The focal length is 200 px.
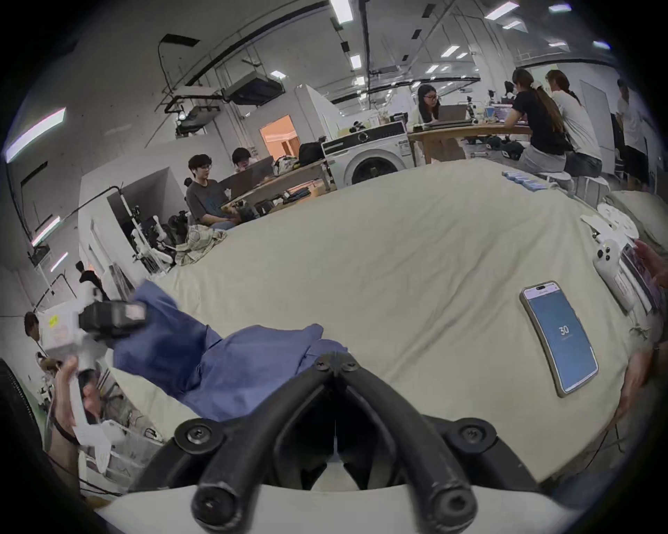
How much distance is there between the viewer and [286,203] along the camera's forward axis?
1990 mm

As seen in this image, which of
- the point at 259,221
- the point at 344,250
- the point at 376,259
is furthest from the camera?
the point at 259,221

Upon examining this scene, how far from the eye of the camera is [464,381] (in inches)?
5.77

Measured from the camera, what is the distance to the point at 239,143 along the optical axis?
4788 millimetres

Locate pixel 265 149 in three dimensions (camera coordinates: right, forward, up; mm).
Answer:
(-2168, 5353, 3748)

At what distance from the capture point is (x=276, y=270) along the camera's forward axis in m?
0.46

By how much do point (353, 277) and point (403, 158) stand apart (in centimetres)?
119.9

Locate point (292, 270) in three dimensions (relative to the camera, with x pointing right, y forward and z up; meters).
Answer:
(-0.092, 0.435, -0.008)

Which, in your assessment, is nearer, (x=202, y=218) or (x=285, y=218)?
(x=285, y=218)

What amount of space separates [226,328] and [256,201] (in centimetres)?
154.2

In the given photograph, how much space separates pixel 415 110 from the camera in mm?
1452

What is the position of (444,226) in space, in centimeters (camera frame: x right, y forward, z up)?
(23.2, 36.9, 8.5)

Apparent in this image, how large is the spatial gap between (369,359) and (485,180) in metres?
0.68

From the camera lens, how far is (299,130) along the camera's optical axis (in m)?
5.01

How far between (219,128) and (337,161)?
594.8cm

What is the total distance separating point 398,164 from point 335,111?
6.69m

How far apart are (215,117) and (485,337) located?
7252 millimetres

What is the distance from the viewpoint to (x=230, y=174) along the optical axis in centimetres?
516.8

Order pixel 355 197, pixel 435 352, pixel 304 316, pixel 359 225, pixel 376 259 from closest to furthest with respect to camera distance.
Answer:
pixel 435 352
pixel 304 316
pixel 376 259
pixel 359 225
pixel 355 197

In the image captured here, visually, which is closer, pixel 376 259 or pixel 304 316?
pixel 304 316

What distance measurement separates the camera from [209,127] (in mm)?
4355

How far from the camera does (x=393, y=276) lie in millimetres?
308

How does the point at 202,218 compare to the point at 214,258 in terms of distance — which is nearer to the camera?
the point at 214,258
